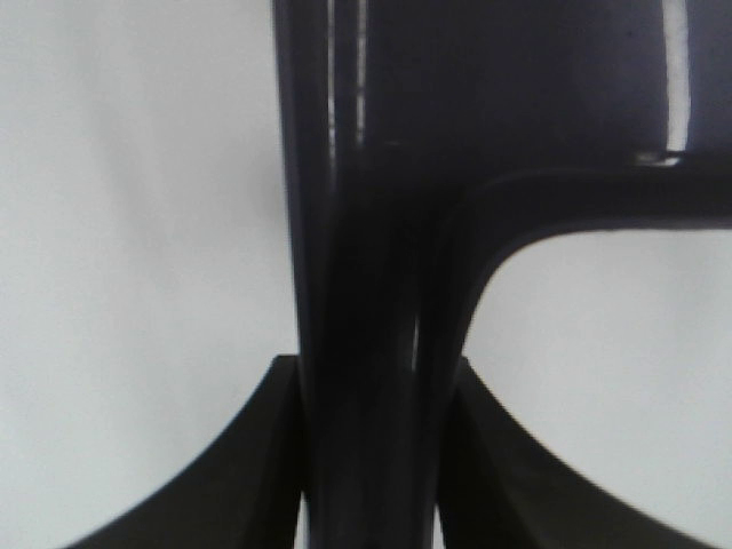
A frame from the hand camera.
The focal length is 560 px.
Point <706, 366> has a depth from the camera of 21.1 cm.
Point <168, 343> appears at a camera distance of 19.9 cm.
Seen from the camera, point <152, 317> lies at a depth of 19.6 cm.
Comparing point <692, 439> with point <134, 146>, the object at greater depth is point <692, 439>.
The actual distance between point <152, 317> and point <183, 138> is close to 6.4 cm.
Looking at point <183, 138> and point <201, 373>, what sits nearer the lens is point <183, 138>.
